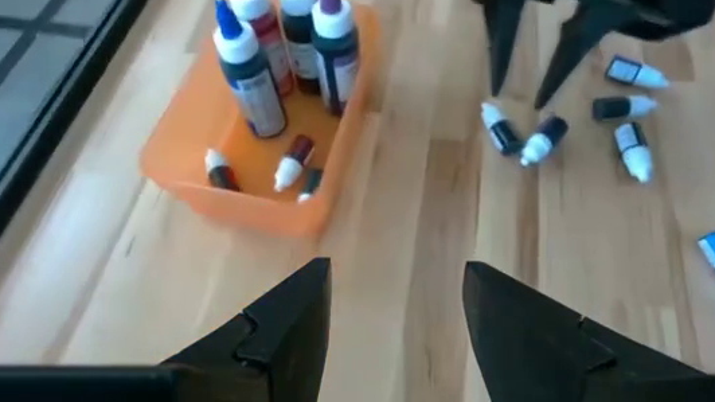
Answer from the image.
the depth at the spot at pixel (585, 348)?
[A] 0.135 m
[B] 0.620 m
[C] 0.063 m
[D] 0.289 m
C
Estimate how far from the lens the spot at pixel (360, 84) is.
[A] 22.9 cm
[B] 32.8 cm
B
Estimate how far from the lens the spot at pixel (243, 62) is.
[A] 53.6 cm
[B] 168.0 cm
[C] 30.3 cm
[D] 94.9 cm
C
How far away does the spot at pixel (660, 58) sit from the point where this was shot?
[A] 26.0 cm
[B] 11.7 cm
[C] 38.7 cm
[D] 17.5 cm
C
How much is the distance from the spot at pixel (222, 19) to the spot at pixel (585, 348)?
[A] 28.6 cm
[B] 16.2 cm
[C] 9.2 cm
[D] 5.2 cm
A
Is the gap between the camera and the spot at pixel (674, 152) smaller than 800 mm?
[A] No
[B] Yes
B
